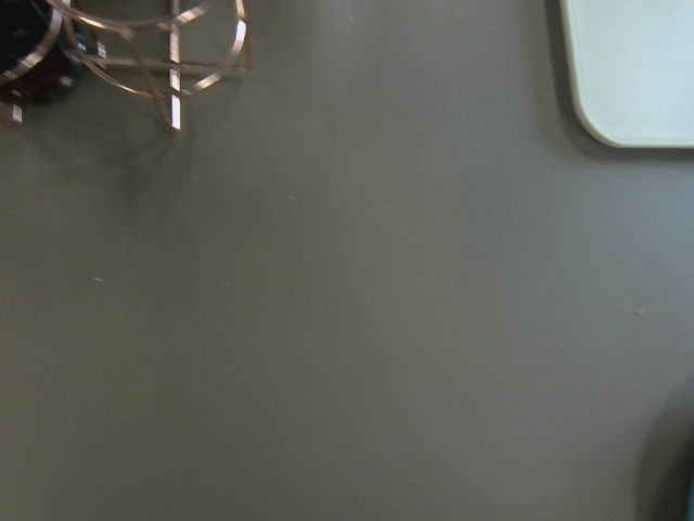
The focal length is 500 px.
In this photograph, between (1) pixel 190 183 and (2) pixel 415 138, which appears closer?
(1) pixel 190 183

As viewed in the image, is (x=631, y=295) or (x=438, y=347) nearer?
(x=438, y=347)

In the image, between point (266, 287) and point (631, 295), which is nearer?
point (266, 287)

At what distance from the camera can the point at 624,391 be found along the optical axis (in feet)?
1.110

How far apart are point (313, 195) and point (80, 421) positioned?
0.193 m

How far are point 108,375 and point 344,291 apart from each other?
0.487 feet

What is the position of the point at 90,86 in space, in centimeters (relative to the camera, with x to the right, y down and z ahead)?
(-16.1, -11.1, 31.5)

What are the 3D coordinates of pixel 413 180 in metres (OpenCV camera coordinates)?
(0.044, -0.055, 0.338)

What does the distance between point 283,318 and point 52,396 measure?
140 mm

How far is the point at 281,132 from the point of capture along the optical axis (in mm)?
329

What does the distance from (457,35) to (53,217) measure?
0.957ft

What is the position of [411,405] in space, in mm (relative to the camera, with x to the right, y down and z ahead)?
(41, 90, 320)

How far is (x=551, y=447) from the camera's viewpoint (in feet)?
1.074

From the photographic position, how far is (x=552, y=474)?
0.325 meters

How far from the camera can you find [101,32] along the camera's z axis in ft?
1.044

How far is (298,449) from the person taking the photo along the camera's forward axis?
0.308 metres

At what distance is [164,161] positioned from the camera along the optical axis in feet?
1.040

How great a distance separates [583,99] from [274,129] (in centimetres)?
21.9

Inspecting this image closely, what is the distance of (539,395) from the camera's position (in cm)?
33.0

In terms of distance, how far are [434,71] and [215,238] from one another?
18.8cm

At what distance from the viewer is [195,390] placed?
0.302m
